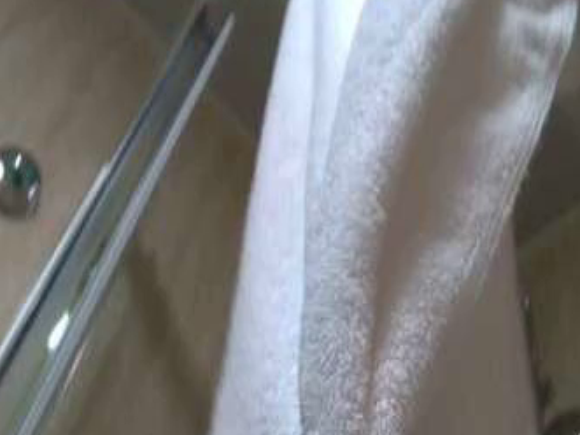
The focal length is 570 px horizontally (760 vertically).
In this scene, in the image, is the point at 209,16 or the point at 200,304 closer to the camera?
the point at 209,16

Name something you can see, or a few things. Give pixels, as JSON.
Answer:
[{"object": "towel", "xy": [423, 171]}]

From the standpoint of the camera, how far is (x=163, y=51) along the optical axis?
139.6 centimetres

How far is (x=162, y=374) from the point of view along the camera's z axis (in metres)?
1.08

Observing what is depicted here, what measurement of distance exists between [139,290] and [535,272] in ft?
2.95

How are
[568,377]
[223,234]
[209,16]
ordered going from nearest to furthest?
[209,16] → [568,377] → [223,234]

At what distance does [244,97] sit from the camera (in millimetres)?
1395

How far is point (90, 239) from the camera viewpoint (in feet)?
1.97

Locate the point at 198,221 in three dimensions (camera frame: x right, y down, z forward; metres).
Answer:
(-0.201, 0.009, 1.279)

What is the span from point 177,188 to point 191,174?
6.1cm

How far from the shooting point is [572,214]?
1.29 m

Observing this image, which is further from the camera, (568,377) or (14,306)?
(568,377)

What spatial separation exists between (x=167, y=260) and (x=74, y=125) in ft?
0.90

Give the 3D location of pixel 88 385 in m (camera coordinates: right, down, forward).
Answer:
(-0.350, 0.219, 0.989)

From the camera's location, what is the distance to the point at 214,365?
3.799 ft

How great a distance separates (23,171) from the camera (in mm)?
1037

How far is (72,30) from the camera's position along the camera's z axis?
1269 mm

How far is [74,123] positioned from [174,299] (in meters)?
0.33
